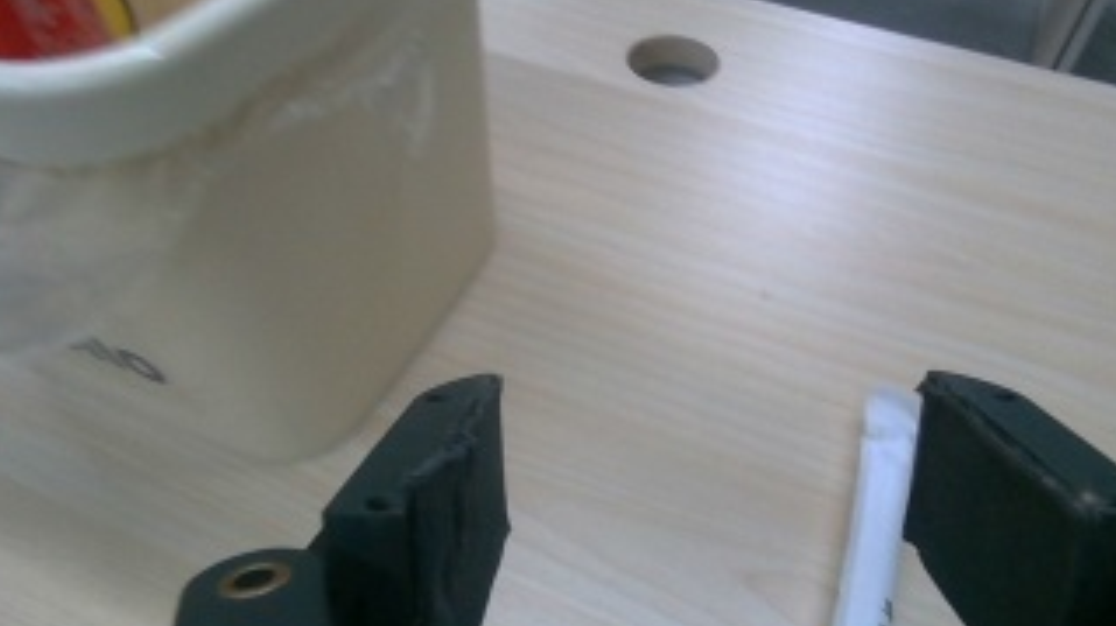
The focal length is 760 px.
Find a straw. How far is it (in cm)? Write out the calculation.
Pixel: (865, 596)
Endpoints: (839, 587), (894, 595)
Size in pixels = sqrt((894 - 839)^2 + (595 - 587)^2) = 56 px
True size: about 1.6 cm
Distance = focal length * true size / size in pixels = 760 * 1.6 / 56 = 21.7 cm
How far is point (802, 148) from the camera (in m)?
0.37
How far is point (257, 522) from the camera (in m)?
0.24
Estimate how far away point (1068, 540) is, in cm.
6.8
